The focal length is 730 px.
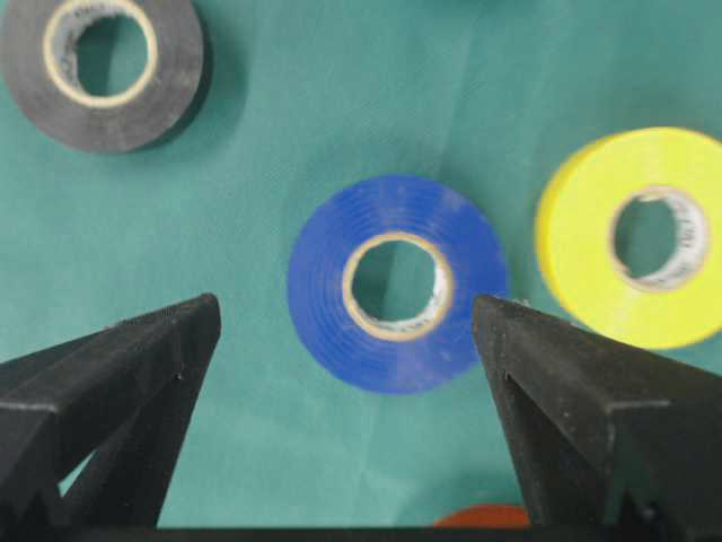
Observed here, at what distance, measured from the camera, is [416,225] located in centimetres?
24.0

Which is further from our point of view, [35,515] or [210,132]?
[210,132]

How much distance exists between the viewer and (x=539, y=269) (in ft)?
0.848

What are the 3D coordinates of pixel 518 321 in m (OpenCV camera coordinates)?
(0.027, 0.007, 0.124)

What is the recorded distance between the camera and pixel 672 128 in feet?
0.830

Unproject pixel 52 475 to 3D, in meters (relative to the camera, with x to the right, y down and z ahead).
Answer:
(-0.035, 0.023, 0.084)

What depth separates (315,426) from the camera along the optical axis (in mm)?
266

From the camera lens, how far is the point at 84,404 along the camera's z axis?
0.092 m

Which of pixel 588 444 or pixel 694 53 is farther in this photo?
pixel 694 53

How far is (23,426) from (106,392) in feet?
0.054

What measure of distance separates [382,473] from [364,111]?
0.130 metres

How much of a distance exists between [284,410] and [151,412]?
0.139 metres

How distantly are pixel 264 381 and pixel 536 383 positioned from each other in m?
0.165

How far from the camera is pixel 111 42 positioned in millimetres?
245

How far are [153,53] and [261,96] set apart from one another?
3.7cm

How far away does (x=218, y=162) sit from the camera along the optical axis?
0.252 meters

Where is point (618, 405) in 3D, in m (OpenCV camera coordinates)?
(0.031, 0.015, 0.087)

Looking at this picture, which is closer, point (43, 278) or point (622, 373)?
point (622, 373)

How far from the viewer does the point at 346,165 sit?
253 millimetres

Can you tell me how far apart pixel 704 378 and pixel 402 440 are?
0.181m

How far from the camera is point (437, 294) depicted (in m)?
0.253
